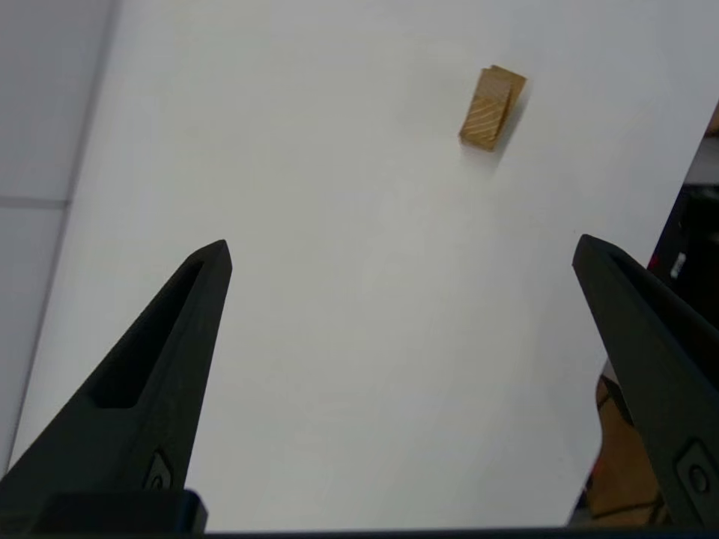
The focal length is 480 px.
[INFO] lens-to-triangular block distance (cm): 38
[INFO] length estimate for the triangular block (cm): 6
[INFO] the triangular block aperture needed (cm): 3
